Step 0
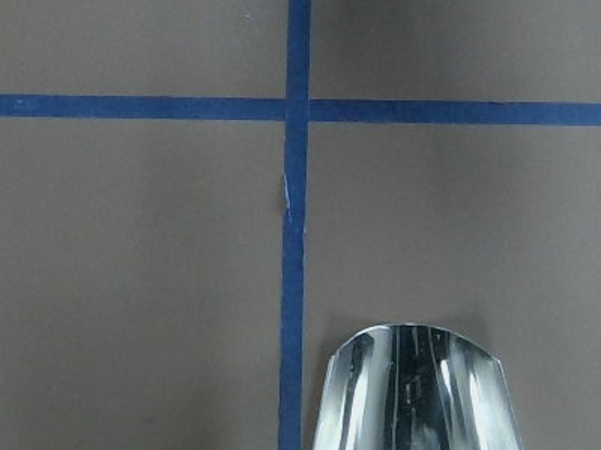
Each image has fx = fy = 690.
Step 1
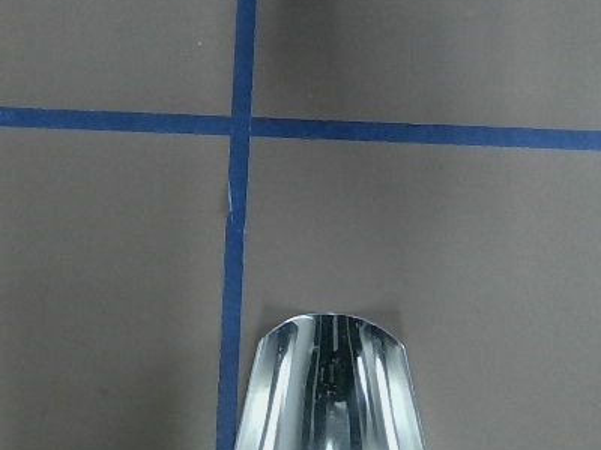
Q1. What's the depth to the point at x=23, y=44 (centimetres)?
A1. ~36.1 cm

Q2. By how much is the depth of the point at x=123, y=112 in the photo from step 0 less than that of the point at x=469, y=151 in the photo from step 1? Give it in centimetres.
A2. 4.8 cm

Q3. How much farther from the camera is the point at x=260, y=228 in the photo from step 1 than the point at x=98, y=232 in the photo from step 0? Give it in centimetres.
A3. 4.8 cm

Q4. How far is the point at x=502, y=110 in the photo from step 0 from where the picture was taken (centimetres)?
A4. ~31.4 cm

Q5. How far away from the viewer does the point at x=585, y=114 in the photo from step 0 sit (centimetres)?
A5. ~31.4 cm

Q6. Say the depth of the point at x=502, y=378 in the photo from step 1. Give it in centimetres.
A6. ~35.2 cm

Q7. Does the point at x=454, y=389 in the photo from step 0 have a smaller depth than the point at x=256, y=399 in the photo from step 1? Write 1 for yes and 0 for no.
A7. 1

